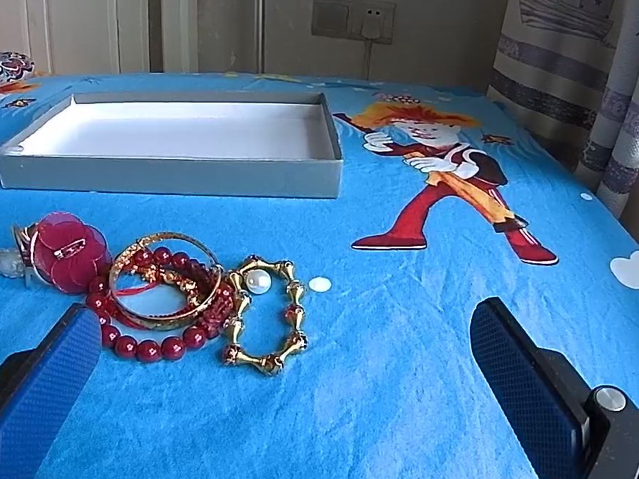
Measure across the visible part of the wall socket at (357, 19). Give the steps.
Physical size ~ 17.6 cm
Opposite edges: (312, 14), (393, 24)
Size in the image = sqrt((393 - 312)**2 + (24 - 14)**2) = 82 px
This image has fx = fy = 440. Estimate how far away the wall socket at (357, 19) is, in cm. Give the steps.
Distance = focal length * physical size / size in the image = 440 * 17.6 / 82 = 94.4 cm
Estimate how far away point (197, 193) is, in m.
0.339
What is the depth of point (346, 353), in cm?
21.0
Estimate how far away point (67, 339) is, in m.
0.089
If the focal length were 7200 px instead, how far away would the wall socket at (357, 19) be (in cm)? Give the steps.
Distance = focal length * physical size / size in the image = 7200 * 17.6 / 82 = 1545.4 cm
